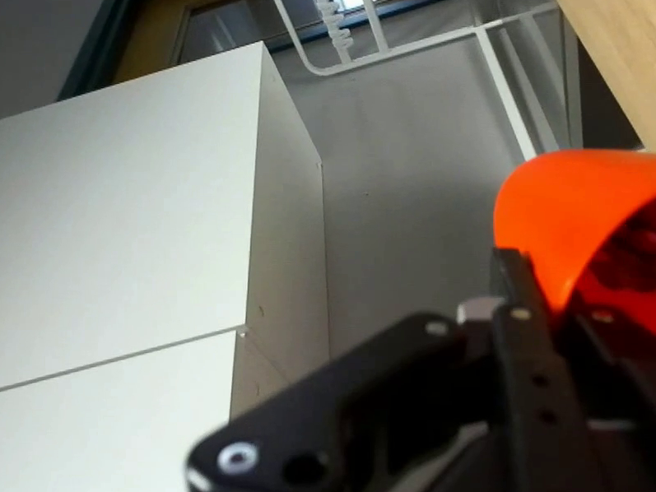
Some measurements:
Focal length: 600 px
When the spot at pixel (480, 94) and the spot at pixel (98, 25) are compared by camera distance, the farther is the spot at pixel (98, 25).
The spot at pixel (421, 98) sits 5ft from the camera.
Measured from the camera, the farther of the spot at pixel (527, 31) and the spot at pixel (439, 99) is the spot at pixel (439, 99).
